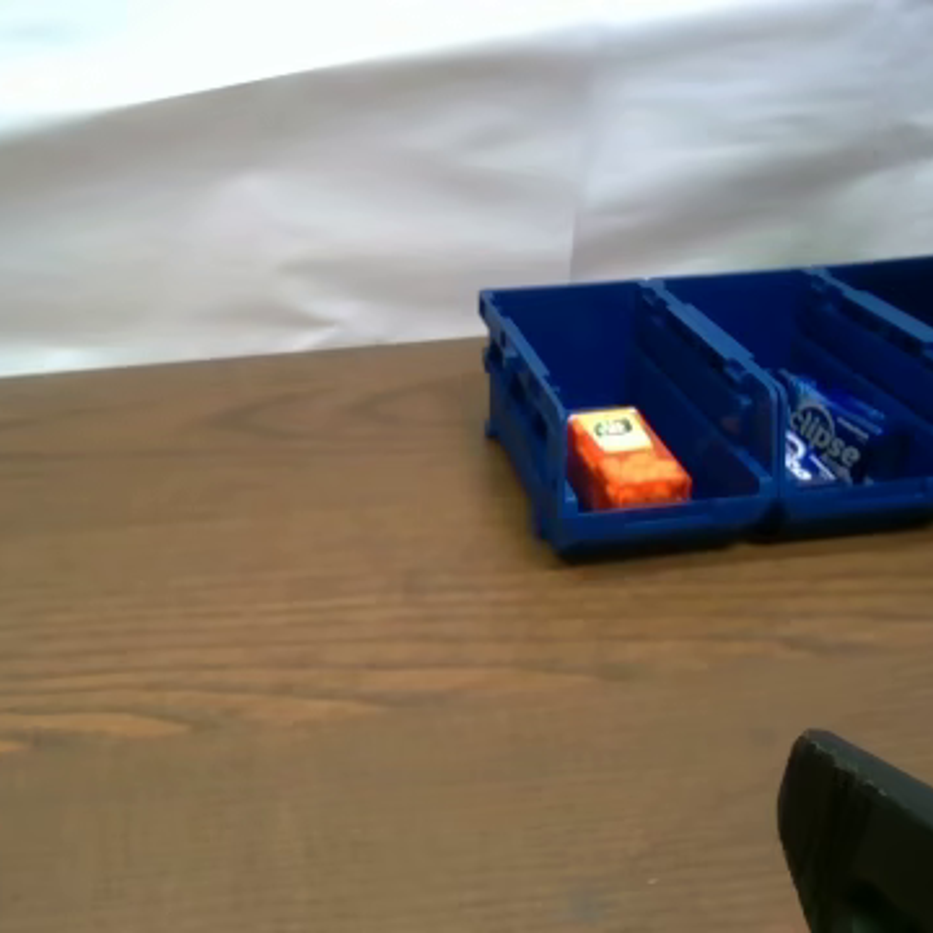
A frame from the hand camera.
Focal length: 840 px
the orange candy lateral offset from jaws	right: 10 cm
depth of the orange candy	38 cm
